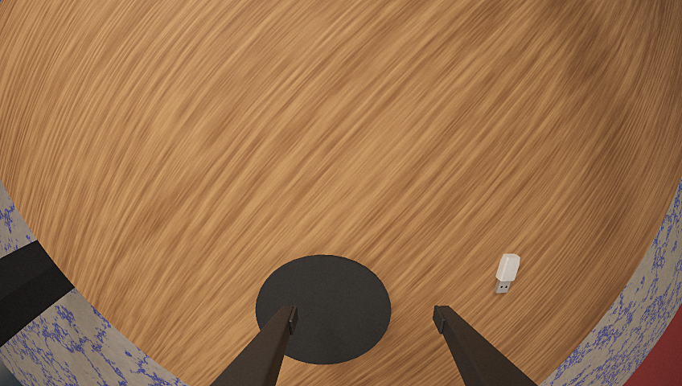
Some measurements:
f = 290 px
Q: how far is the USB stick at <507, 272> in front of gripper along the direction its pointing
A) 27 centimetres
B) 6 centimetres
C) 13 centimetres
A: B) 6 centimetres
Q: how far is the coaster at <327, 307> in front of gripper along the direction its pointing
A) 6 centimetres
B) 12 centimetres
A: A) 6 centimetres
Q: how far is point <453, 273> in front of gripper along the direction its pointing
A) 4 centimetres
B) 7 centimetres
C) 11 centimetres
A: B) 7 centimetres
